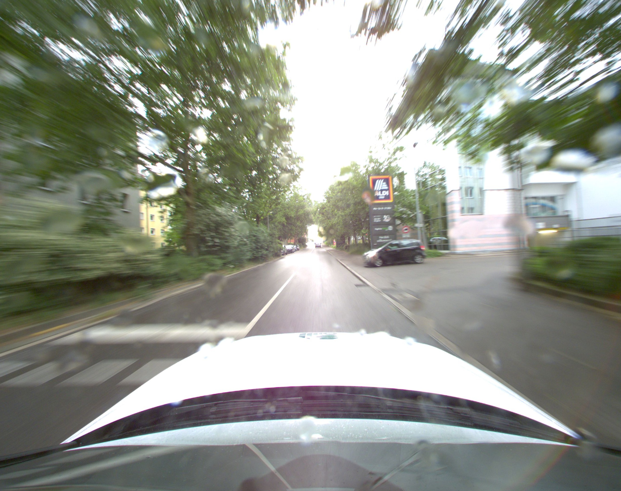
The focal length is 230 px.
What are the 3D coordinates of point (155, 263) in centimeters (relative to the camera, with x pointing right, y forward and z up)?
(-566, 823, -68)

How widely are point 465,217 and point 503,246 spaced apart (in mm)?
4436

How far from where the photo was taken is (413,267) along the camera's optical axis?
1237cm

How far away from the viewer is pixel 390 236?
69.7 ft

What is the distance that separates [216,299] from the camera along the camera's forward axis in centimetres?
681

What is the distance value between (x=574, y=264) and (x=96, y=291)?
12.0m

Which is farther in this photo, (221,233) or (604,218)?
(604,218)

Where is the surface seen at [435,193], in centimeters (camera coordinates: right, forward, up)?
(1212, 2327, 499)

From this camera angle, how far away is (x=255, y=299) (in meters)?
6.73

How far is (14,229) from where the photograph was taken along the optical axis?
4.55 metres

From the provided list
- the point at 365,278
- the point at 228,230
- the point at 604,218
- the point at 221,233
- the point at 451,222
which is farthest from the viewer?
the point at 604,218

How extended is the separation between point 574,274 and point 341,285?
19.5ft

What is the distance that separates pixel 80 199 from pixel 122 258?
15312 mm

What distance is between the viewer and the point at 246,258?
693 inches

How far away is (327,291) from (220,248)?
8137mm

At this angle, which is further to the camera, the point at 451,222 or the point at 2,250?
the point at 451,222

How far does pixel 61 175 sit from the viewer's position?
6728mm

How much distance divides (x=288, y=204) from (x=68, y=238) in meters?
63.3

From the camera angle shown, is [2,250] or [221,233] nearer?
[2,250]

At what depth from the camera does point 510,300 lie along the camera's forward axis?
520cm

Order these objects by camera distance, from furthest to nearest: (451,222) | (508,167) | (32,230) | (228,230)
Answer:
1. (451,222)
2. (228,230)
3. (508,167)
4. (32,230)

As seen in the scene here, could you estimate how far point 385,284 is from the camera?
8412 mm

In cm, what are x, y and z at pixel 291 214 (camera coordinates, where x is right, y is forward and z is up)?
(-590, 6011, 747)
